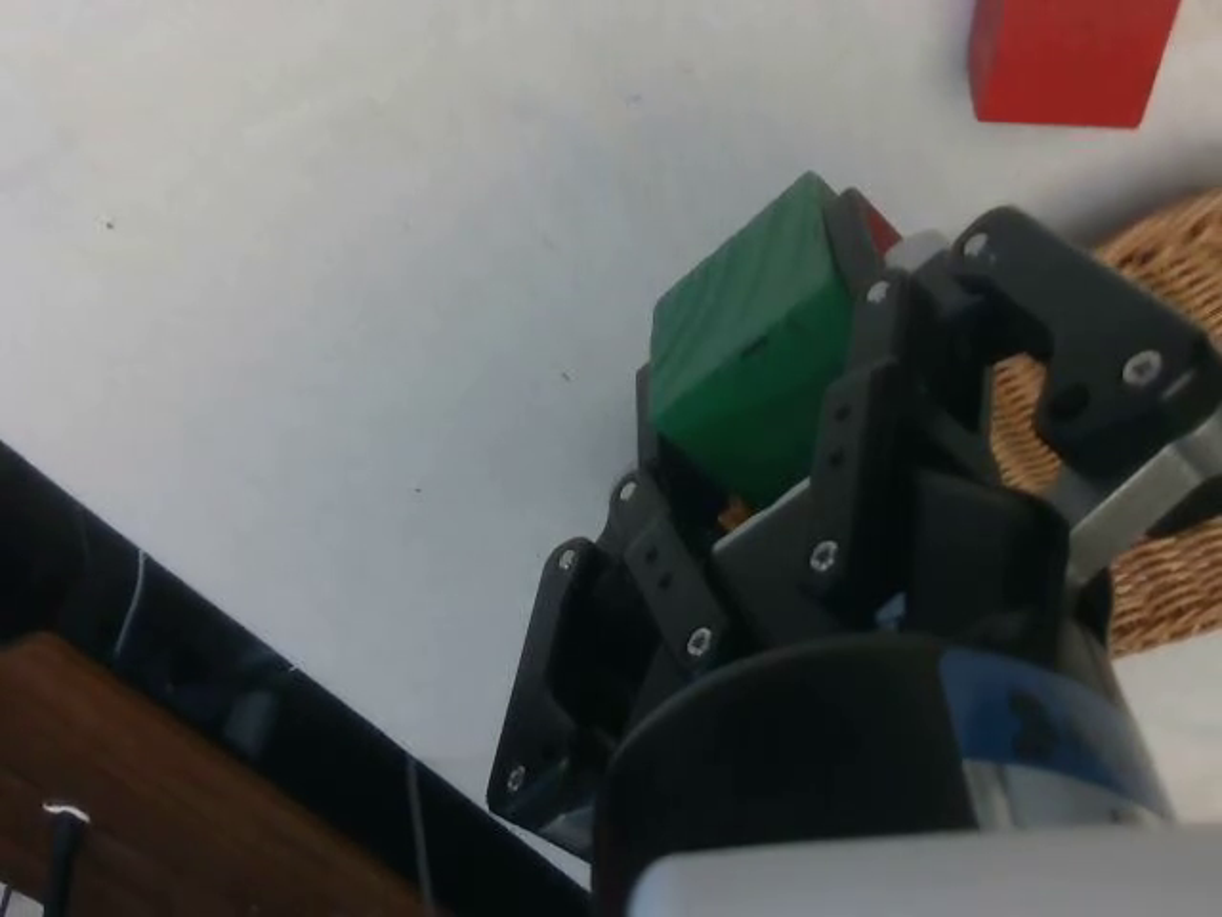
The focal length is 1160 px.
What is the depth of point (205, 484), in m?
0.608
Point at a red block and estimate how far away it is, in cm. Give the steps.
Position in the image: (1068, 58)
Edges: (967, 64), (1159, 64)
Apparent size = 1159 - 967 = 192 px
Actual size ≈ 5.8 cm
Depth = focal length · actual size / apparent size = 1160 · 5.8 / 192 = 35.0 cm
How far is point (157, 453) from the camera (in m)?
0.597
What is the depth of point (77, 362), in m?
0.558
